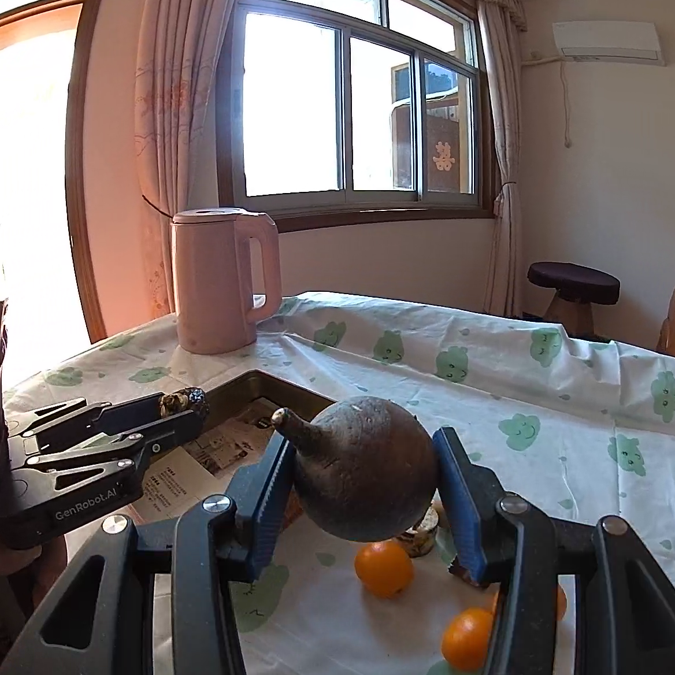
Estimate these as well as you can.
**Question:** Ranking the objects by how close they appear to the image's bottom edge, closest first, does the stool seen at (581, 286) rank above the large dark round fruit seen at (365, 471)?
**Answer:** no

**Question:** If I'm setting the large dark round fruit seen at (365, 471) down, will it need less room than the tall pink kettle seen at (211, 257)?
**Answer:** yes

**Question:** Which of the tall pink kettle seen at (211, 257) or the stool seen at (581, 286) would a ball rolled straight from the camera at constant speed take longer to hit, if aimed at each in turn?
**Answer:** the stool

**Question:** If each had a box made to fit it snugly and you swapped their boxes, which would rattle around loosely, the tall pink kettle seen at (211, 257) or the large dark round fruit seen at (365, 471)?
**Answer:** the large dark round fruit

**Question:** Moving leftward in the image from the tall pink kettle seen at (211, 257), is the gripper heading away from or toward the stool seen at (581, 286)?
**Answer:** away from

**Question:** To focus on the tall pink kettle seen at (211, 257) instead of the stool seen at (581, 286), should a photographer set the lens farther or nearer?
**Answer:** nearer

